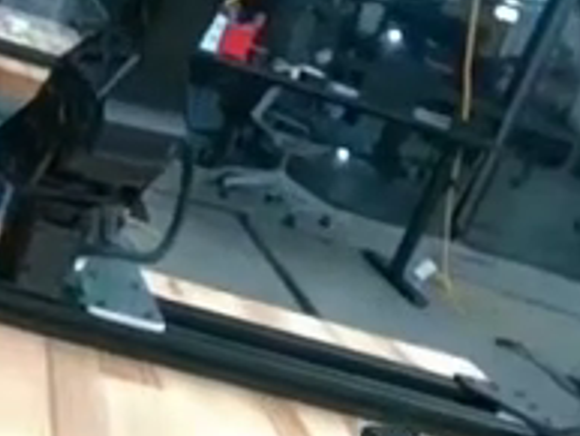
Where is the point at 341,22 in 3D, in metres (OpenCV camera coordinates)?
(0.204, -0.885, 4.751)

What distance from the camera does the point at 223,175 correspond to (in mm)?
4819

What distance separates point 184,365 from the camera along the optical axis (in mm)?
609

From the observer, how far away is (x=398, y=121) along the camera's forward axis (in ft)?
15.751

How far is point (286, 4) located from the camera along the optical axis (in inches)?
184.15

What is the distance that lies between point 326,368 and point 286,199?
4240mm

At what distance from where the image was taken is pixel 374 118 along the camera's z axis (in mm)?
4877

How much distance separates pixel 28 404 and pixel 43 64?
1.203m

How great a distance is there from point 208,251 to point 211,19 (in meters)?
3.381

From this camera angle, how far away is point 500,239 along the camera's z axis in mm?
5277

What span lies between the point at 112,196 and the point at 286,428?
0.566ft

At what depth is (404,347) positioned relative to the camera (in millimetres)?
825

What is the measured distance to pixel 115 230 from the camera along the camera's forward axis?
63.8 cm

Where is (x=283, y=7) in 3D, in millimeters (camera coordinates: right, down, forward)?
(-51, -952, 4680)

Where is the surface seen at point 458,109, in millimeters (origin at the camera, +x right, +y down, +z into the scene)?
(757, -499, 4990)

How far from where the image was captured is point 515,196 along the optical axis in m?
5.240
